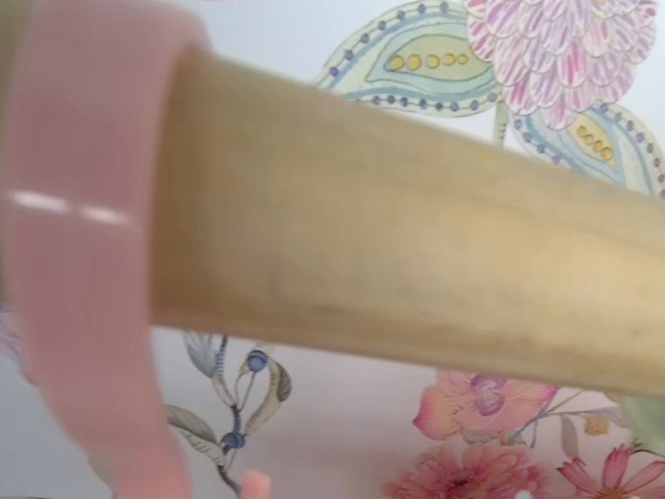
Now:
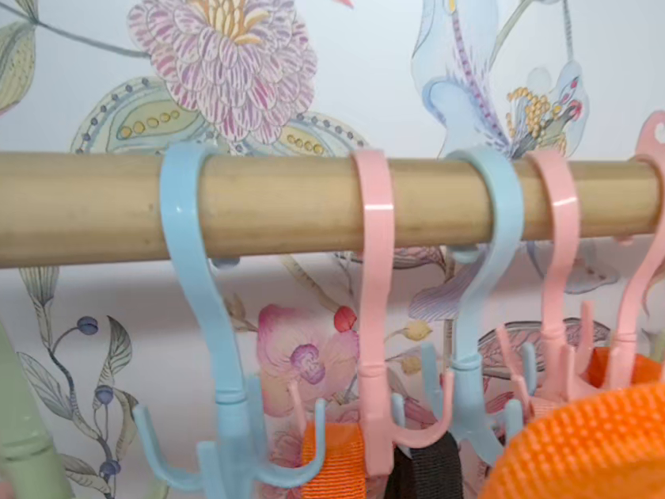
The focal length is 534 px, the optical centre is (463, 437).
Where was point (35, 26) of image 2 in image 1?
out of view
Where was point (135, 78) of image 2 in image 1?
out of view
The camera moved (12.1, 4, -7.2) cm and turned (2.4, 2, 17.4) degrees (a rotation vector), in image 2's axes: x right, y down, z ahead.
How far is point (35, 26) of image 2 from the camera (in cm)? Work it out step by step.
Same point in image 1: out of view, so can't triangulate
Depth ≈ 29.3 cm
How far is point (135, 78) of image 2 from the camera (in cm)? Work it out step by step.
Same point in image 1: out of view, so can't triangulate
Depth ≈ 31.5 cm
